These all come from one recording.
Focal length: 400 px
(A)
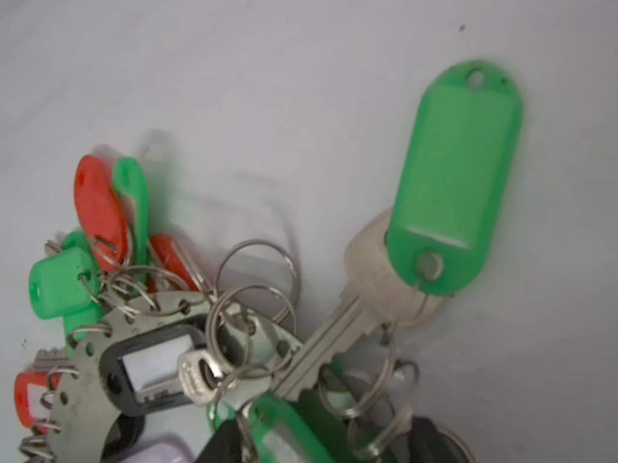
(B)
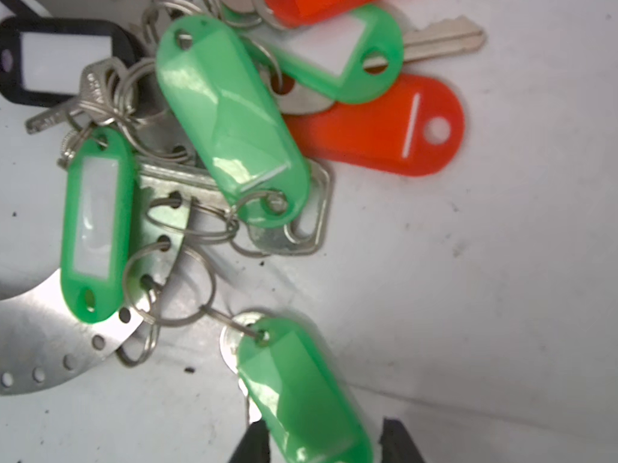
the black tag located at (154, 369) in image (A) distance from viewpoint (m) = 0.12
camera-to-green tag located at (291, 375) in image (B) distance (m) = 0.10
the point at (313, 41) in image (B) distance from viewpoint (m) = 0.10
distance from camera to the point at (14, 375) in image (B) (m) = 0.13
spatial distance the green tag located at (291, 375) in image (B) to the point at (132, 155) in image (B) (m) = 0.07
